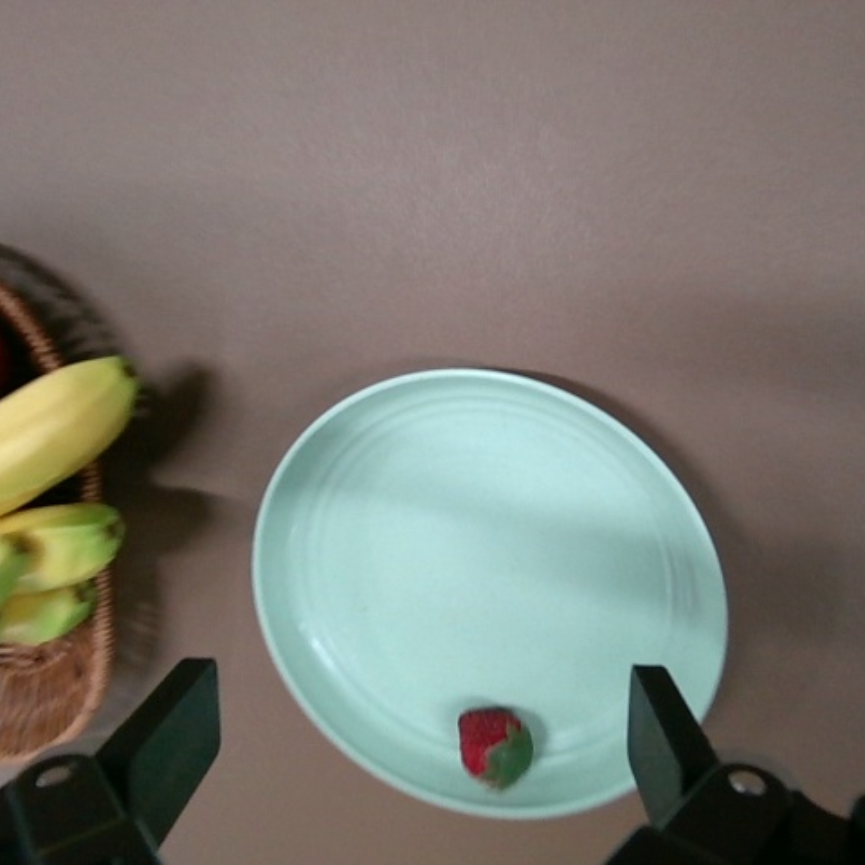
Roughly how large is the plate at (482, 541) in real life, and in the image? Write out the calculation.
Actual size: about 19.7 cm
Opposite edges: (254, 594), (725, 594)
Size in pixels = 725 - 254 = 471 px
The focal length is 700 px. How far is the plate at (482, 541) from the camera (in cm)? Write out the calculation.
Distance = focal length * actual size / size in pixels = 700 * 19.7 / 471 = 29.3 cm
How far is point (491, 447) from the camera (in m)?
0.289
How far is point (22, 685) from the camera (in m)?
0.389
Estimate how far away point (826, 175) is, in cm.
23.8
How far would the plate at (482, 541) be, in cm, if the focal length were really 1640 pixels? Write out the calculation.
Distance = focal length * actual size / size in pixels = 1640 * 19.7 / 471 = 68.6 cm
